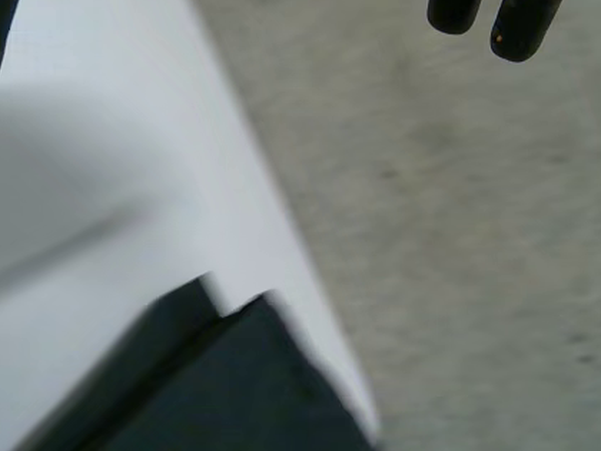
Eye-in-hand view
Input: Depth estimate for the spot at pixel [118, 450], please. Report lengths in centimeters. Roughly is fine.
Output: 16 cm
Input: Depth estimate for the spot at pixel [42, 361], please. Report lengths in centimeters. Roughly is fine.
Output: 22 cm
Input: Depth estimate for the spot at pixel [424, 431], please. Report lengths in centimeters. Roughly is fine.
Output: 61 cm
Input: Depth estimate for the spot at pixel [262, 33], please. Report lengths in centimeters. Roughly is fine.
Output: 52 cm
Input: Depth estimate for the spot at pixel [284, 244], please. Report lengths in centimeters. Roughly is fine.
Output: 52 cm
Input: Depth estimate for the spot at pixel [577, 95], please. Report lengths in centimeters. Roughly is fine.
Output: 48 cm
